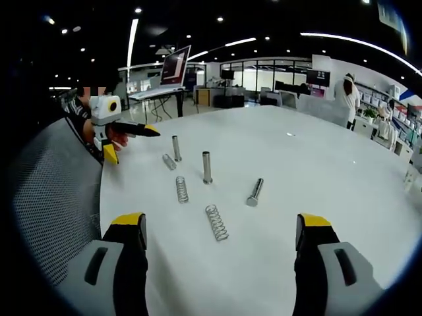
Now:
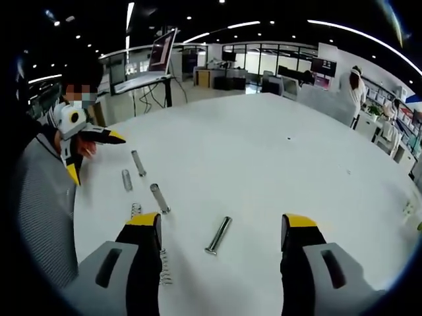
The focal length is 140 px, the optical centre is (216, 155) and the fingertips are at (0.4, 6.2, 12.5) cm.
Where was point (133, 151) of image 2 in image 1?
[174, 136]
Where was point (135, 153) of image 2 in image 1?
[175, 137]
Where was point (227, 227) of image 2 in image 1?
[260, 185]
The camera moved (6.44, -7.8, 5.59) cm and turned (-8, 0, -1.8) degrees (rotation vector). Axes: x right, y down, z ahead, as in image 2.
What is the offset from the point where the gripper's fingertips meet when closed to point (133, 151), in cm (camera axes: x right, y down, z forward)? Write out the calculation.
In image 1: (174, 136)
Lens distortion: too large to triangulate
Depth ≈ 22.3 cm
Right of the camera ≈ -15.1 cm
Down from the camera ≈ -0.7 cm
From the fingertips = (right, down, depth) − fingertips = (-15.1, -0.7, 22.3) − (0.4, 6.2, 12.5) = (-15.5, -6.9, 9.8) cm
Between the fingers? no
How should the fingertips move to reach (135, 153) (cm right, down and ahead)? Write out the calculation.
In image 1: (175, 137)
Lens distortion: too large to triangulate
Depth ≈ 22.4 cm
Right of the camera ≈ -14.7 cm
Down from the camera ≈ -0.5 cm
From the fingertips = (right, down, depth) − fingertips = (-14.7, -0.5, 22.4) − (0.4, 6.2, 12.5) = (-15.1, -6.7, 9.9) cm
Between the fingers? no
